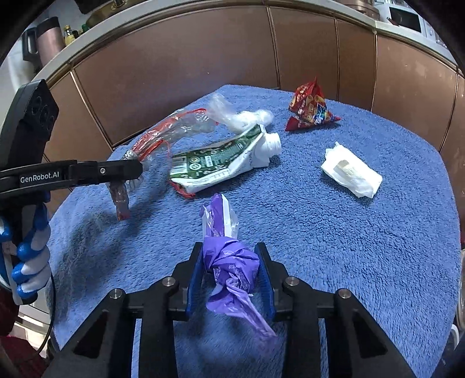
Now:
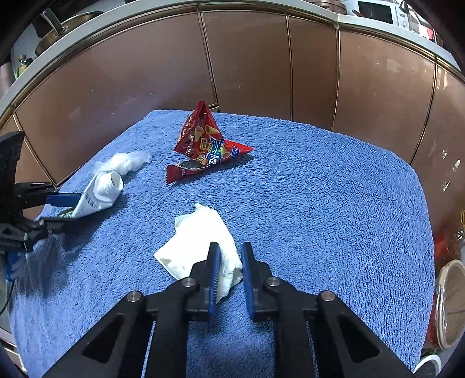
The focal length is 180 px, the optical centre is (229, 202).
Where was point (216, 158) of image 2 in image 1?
[321, 119]
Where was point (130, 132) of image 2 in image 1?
[208, 99]
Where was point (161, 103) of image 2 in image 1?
[232, 79]
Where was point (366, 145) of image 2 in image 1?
[406, 130]
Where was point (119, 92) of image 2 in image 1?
[194, 63]
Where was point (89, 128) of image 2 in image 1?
[159, 93]
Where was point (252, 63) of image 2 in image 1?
[308, 55]
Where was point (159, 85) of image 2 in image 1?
[231, 63]
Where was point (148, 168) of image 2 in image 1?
hidden
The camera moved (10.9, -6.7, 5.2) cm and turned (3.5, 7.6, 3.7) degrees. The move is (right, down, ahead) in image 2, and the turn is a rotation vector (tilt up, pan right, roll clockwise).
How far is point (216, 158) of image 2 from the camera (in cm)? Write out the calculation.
Match in image 1: (321, 119)
Lens distortion: too large to triangulate
Depth by eye ≈ 18.7 cm
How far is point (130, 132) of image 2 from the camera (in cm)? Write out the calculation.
Match in image 1: (208, 99)
Lens distortion: too large to triangulate
Depth by eye ≈ 35.0 cm
